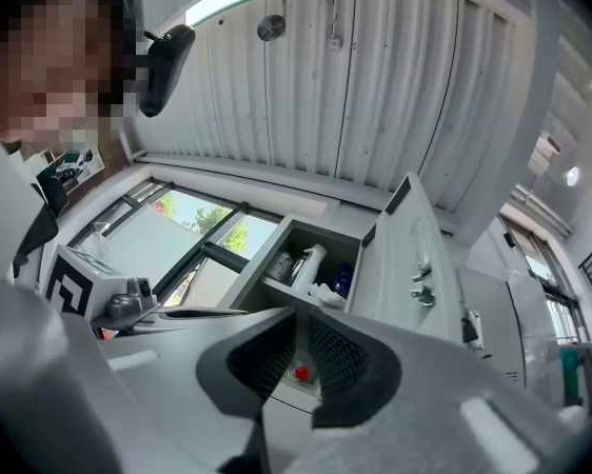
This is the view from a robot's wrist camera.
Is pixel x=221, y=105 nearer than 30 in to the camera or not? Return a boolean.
False
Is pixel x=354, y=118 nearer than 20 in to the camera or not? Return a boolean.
False
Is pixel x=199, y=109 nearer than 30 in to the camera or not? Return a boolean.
False
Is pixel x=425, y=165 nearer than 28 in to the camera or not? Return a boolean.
False
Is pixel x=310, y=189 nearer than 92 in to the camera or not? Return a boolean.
True
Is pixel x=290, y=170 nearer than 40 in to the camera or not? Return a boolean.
False
